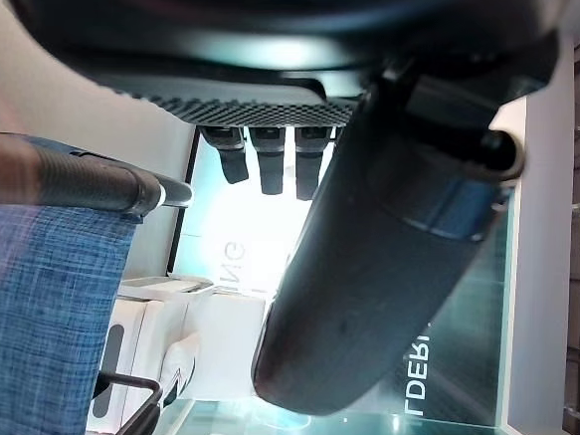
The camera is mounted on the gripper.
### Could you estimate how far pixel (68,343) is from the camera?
It's 275 millimetres away.

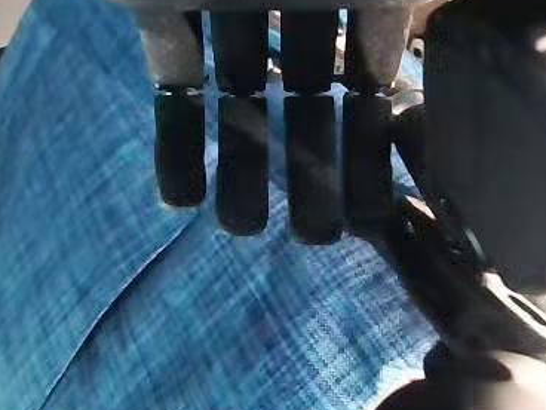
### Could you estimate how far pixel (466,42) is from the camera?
It's 62 millimetres away.

